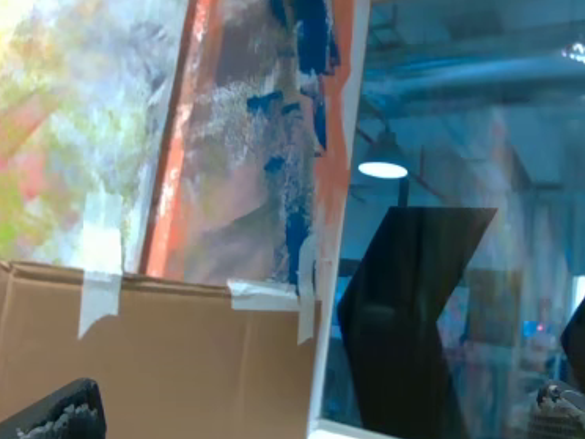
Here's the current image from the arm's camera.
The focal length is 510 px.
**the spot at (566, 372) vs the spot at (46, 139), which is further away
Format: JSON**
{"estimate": "spot at (566, 372)"}

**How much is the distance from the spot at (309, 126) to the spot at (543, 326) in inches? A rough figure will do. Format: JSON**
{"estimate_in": 21}

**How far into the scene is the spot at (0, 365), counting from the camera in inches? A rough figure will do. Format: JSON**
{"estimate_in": 20}

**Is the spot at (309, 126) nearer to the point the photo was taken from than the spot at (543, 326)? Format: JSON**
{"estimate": false}

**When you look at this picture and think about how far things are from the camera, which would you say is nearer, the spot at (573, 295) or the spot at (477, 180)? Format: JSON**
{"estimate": "spot at (573, 295)"}

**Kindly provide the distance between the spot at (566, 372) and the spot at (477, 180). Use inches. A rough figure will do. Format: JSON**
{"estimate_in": 14}

